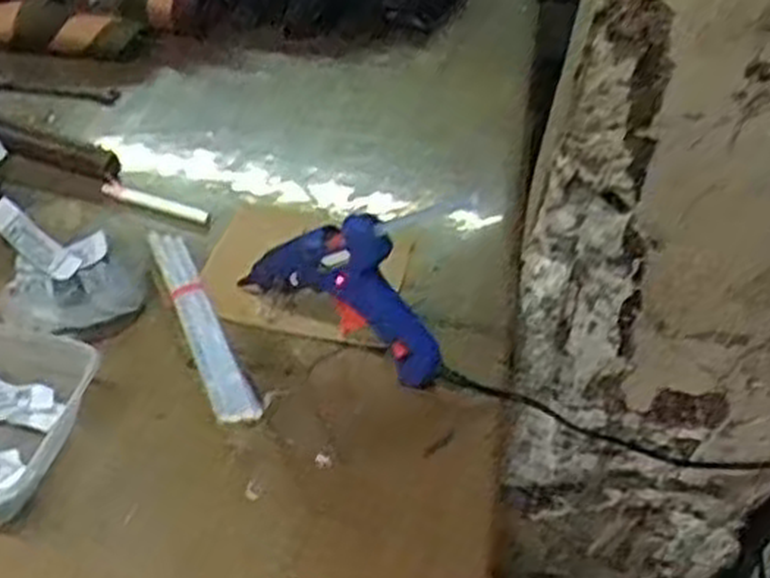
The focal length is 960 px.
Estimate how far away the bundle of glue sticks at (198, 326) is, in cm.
60.1
